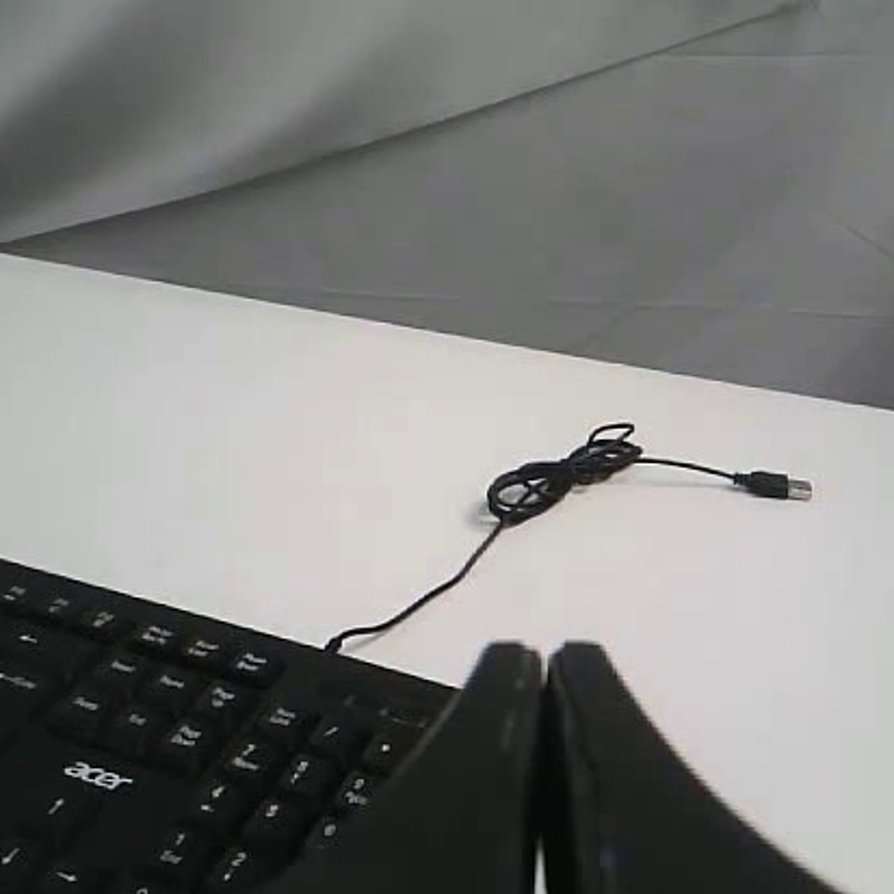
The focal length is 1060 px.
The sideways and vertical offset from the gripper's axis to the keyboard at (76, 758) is 13.9 centimeters to the left and 12.4 centimeters down.
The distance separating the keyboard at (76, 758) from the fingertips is 26.0 centimeters.
